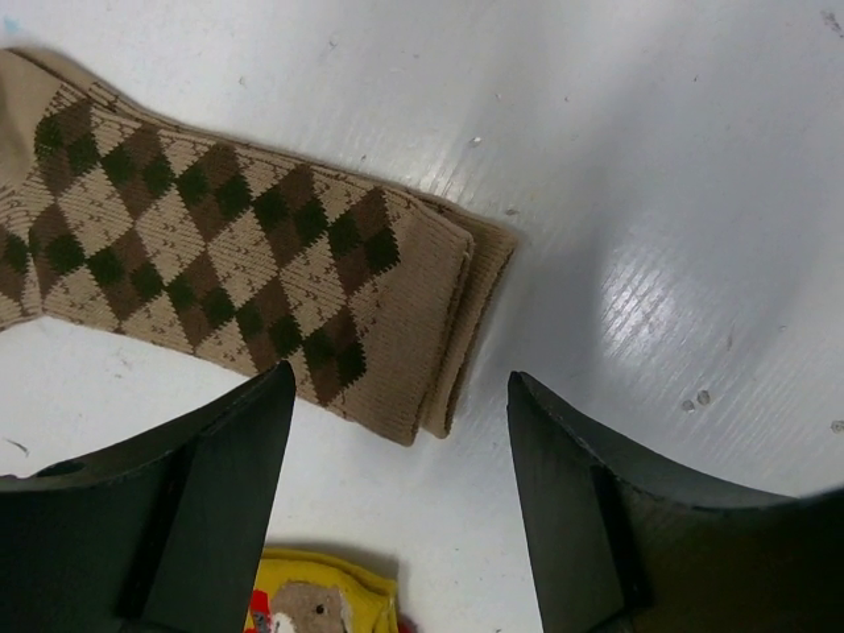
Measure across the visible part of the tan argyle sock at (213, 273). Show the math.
Actual size ≈ 7.7 cm
Opposite edges: (186, 351), (259, 149)
Apparent size = √((259 - 186)² + (351 - 149)²) = 215 px
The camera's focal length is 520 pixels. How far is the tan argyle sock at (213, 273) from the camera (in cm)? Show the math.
Distance = focal length × actual size / apparent size = 520 × 7.7 / 215 = 18.6 cm
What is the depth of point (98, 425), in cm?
22.0
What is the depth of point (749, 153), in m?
0.14
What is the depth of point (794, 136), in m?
0.14
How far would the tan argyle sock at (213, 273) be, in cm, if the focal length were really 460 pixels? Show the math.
Distance = focal length × actual size / apparent size = 460 × 7.7 / 215 = 16.5 cm
